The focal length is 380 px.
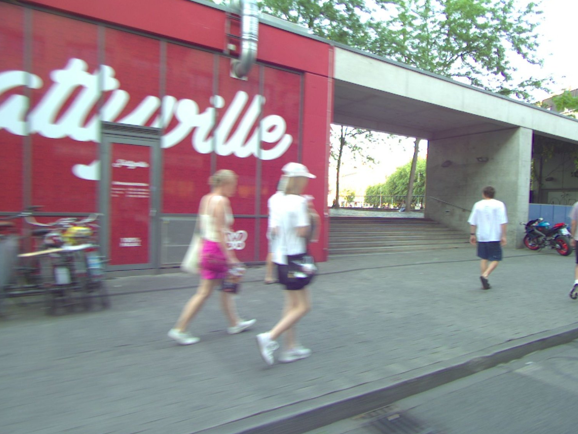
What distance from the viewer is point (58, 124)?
6197 millimetres

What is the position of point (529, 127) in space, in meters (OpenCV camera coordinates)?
(8.89, -3.17, 14.02)

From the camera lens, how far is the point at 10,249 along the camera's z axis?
5379 mm

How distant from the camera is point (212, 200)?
3.78m

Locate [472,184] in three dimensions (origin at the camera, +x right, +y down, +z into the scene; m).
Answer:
(7.15, -1.20, 14.80)

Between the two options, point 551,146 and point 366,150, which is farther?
point 366,150

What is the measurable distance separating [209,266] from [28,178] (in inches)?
168

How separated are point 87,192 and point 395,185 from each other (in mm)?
51523

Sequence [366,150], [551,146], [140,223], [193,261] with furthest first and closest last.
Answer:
[366,150]
[551,146]
[140,223]
[193,261]

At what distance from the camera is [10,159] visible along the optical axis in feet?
19.3

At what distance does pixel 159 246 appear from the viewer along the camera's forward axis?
23.4ft

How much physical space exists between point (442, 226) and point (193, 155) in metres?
11.3

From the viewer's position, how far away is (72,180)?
6349 mm

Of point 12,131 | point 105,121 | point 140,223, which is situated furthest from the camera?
point 140,223

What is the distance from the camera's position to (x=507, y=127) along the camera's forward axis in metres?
13.7

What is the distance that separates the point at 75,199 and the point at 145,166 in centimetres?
126

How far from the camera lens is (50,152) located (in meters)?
6.18

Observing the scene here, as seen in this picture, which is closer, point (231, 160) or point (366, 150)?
point (231, 160)

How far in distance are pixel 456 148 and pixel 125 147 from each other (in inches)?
516

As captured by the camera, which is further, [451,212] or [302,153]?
[451,212]

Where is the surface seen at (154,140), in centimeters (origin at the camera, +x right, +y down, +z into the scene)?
(-249, -135, 698)

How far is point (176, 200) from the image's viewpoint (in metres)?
7.29

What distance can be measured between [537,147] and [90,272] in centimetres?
2143
